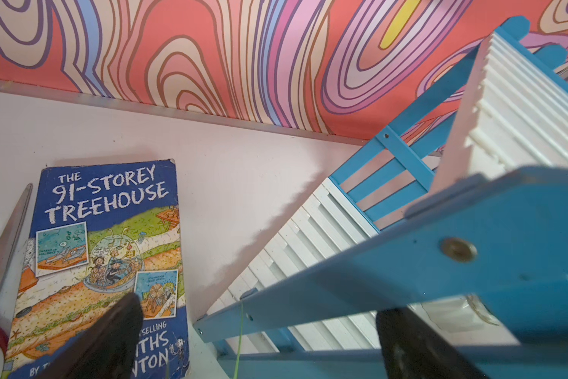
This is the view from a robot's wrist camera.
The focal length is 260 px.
Does the book near (x=103, y=254) appear on the left or right relative to the tool tip?
=> left
How far in the gripper's pointing direction does the book near (x=103, y=254) lie beyond the fingertips (centimeters)? No need to be exact. Just the number.
=> 12
